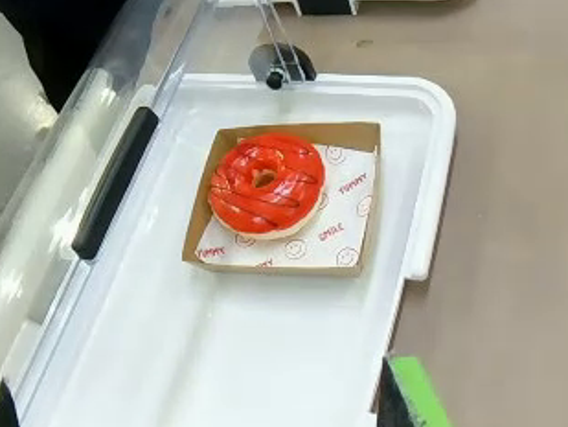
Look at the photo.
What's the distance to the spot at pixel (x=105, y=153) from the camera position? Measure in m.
I'd estimate 0.360m.
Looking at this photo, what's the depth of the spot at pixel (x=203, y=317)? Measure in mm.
Its depth is about 501mm.
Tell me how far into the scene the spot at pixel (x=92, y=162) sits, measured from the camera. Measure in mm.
368mm.
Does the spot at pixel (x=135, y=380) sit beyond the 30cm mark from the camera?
yes
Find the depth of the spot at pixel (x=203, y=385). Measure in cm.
Roughly 47.1cm from the viewpoint.
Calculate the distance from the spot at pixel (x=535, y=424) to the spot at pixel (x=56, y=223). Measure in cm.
approx 32.9cm
